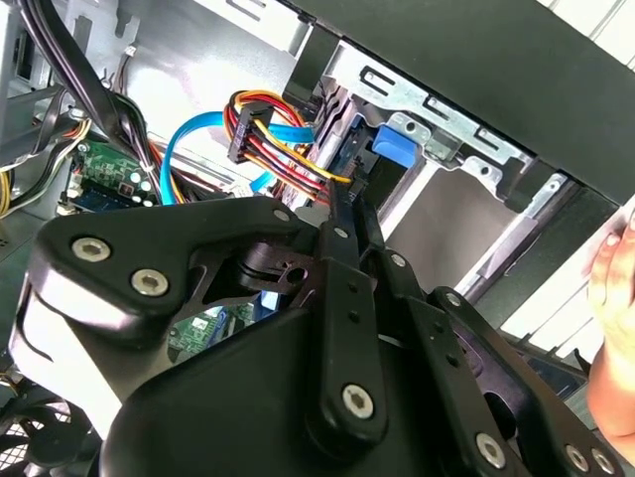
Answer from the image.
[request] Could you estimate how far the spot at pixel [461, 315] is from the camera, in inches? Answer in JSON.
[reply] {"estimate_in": 4.4}
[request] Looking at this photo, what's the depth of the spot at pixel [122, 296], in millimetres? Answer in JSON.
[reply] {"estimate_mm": 65}
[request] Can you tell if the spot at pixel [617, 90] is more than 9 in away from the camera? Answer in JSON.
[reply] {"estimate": false}
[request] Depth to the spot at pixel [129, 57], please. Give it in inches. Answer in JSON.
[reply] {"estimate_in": 11.0}
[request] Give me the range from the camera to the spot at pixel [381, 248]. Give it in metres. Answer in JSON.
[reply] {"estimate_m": 0.129}
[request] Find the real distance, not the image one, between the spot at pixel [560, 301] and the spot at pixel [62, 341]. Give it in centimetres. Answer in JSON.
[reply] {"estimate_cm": 43.2}
